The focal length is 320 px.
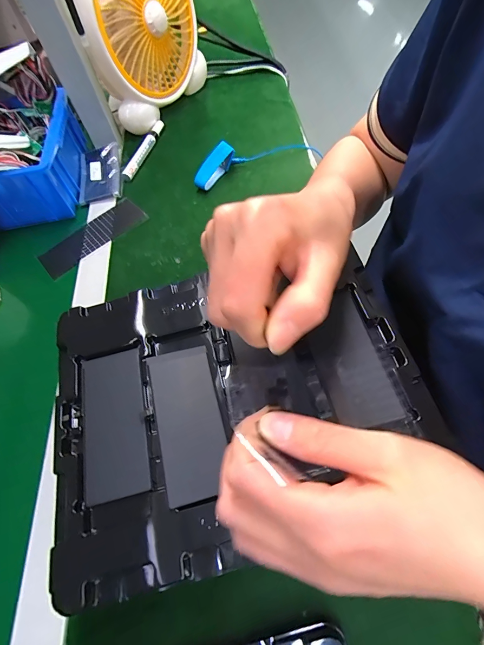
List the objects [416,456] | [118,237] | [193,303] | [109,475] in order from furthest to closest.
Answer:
[118,237] → [193,303] → [109,475] → [416,456]

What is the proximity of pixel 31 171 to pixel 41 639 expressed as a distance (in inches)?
17.84

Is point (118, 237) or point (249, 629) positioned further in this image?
point (118, 237)

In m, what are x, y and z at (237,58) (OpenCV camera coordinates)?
(-0.008, -0.516, 0.621)

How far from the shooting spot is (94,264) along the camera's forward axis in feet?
1.34

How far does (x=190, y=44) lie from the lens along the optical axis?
1.785 feet

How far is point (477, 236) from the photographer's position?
184 millimetres

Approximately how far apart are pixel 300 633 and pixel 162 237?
40.5 centimetres

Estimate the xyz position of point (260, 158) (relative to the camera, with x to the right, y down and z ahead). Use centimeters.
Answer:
(2.8, -24.3, 47.1)

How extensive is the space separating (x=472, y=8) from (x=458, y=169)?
8.9 centimetres

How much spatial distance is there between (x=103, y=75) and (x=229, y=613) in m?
0.65

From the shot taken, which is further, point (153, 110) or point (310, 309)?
point (153, 110)

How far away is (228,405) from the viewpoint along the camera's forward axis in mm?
244

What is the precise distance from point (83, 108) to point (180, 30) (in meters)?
0.21

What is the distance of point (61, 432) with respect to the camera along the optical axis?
0.24 metres

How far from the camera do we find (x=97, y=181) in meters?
0.48

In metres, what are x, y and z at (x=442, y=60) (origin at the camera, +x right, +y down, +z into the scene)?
(0.131, -0.171, 0.208)

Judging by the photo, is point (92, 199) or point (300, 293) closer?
point (300, 293)

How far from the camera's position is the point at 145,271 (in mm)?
401

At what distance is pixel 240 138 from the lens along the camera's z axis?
0.52 metres

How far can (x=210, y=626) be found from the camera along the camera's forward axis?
22.3 centimetres

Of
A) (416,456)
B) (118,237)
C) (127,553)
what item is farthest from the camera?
(118,237)

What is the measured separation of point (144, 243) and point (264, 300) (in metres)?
0.31
